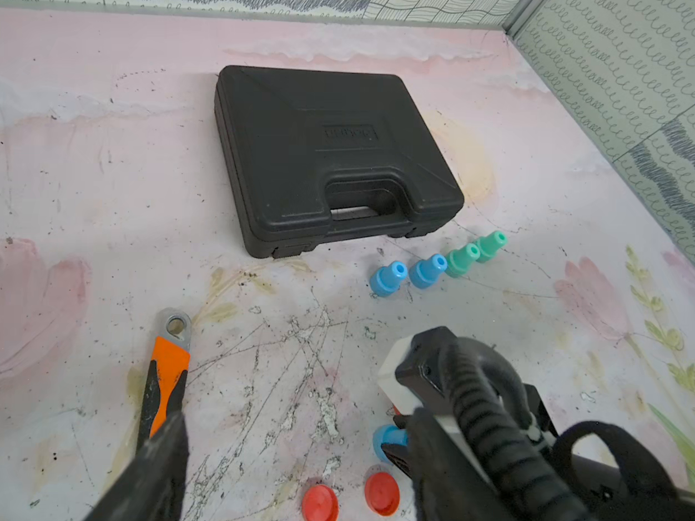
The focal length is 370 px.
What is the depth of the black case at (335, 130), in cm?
40.3
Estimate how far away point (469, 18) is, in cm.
77.3
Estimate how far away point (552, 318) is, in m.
0.43
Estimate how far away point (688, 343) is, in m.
0.48
